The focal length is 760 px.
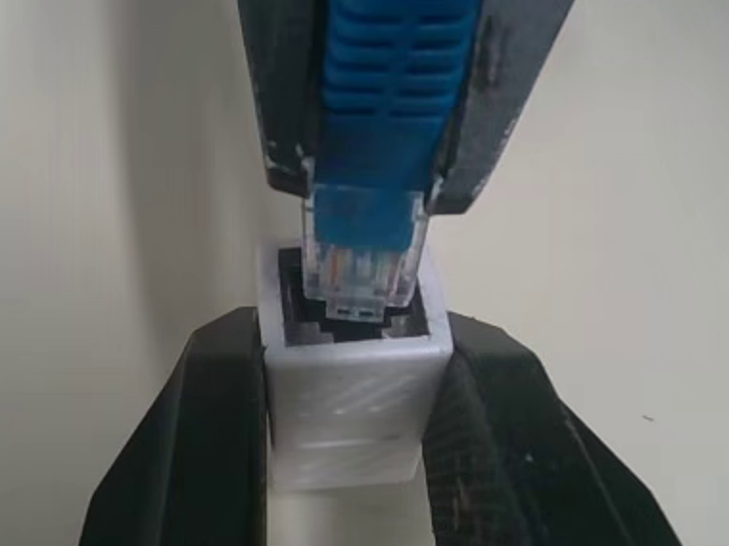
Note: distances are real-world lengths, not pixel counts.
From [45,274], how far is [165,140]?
30mm

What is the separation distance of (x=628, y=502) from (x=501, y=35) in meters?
0.04

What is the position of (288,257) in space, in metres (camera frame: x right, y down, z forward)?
(-0.009, -0.002, 0.085)

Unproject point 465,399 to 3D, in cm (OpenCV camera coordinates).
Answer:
(1.0, 1.2, 7.6)

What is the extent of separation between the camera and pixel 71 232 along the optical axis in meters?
0.12

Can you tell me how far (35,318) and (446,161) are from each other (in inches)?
2.91

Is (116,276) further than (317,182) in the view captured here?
Yes

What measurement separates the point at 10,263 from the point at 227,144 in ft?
0.13

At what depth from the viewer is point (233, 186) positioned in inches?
4.92

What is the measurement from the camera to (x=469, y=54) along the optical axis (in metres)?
0.06

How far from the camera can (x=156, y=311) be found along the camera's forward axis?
4.54 inches

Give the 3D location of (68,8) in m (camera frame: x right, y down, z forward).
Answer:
(-0.053, -0.047, 0.129)

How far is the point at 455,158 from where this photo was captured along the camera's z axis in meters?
0.07

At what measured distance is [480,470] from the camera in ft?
0.24

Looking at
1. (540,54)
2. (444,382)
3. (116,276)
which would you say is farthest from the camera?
(116,276)

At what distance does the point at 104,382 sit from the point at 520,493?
69 mm

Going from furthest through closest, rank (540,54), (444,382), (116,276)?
(116,276), (444,382), (540,54)

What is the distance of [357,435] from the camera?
93mm

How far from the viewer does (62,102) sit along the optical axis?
4.86 inches

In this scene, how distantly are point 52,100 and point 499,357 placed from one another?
0.09 meters

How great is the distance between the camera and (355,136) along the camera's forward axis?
0.211 feet

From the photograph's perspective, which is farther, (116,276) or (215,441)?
(116,276)
